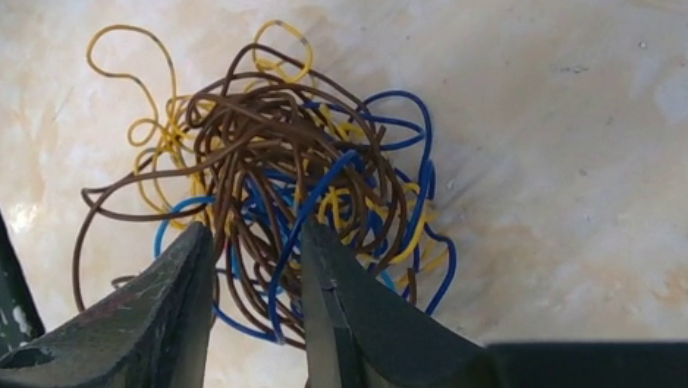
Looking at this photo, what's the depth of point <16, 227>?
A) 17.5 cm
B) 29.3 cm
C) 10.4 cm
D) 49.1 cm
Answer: B
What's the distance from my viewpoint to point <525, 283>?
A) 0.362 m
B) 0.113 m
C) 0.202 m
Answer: C
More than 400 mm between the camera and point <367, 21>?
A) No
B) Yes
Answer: A
